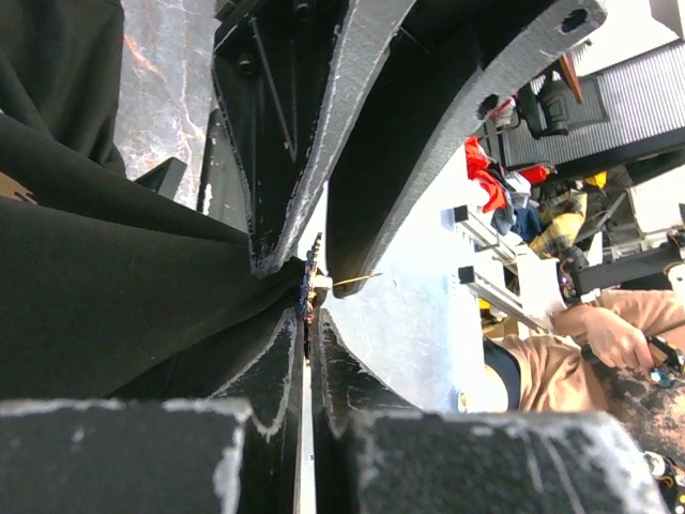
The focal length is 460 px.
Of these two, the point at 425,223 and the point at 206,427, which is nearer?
the point at 206,427

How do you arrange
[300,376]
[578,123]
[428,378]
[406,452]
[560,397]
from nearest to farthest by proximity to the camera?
[406,452] → [300,376] → [428,378] → [560,397] → [578,123]

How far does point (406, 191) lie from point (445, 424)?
12.5 cm

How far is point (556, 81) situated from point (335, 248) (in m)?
4.254

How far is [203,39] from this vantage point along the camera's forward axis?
1.362 ft

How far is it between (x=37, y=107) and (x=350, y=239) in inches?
9.13

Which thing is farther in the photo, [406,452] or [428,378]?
[428,378]

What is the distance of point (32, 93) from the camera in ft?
0.880

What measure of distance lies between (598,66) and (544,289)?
12.508 ft

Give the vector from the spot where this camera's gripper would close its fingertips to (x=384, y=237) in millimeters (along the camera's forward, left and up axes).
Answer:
(8, -25, 26)

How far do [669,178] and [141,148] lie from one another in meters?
4.787

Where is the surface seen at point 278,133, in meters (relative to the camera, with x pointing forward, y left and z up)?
(0.144, 0.020, 0.039)

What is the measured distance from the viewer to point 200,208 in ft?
1.224

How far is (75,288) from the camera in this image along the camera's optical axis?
0.179m

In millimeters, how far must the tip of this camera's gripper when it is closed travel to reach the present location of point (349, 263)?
25

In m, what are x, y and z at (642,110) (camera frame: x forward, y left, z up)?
(3.809, -2.381, 1.164)

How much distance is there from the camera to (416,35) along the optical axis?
0.501 ft

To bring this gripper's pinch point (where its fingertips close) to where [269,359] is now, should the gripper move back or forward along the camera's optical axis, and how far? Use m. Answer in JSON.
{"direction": "back", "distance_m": 0.050}

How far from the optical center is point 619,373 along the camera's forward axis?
1.023 m

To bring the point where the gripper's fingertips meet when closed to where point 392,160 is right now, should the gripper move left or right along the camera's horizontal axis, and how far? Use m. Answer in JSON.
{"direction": "right", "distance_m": 0.028}

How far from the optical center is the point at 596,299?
39.66 inches

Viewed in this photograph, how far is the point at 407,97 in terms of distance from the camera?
15.8 cm

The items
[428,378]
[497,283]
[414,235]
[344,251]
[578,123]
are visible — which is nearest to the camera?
[344,251]

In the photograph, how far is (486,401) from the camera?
2.527 feet

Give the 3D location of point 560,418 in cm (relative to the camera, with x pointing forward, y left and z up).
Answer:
(3.4, -1.6, -1.2)

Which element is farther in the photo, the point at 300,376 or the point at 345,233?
the point at 345,233

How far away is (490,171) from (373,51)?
4.109 ft
